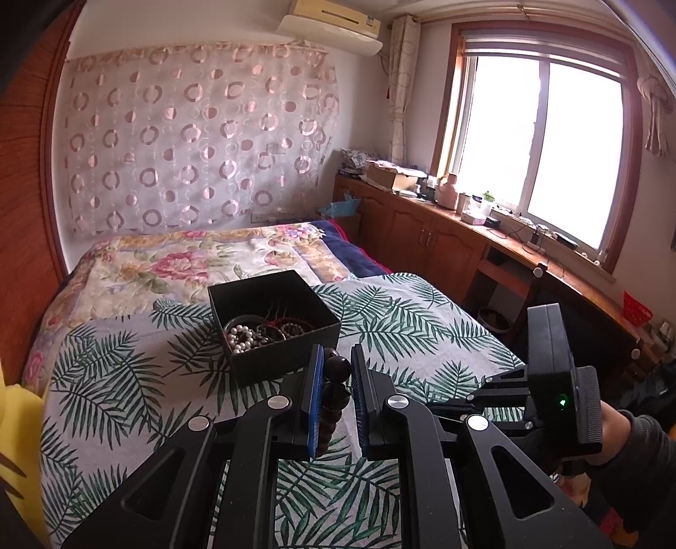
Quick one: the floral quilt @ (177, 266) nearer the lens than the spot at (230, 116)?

yes

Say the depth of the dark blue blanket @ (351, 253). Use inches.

approx. 50.7 in

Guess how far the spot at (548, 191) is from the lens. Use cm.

approx. 117.2 cm

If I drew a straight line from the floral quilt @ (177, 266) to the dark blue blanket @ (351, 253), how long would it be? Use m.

approx. 0.824 m

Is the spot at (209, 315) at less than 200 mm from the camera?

no

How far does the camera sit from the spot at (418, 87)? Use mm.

approx. 1662 mm

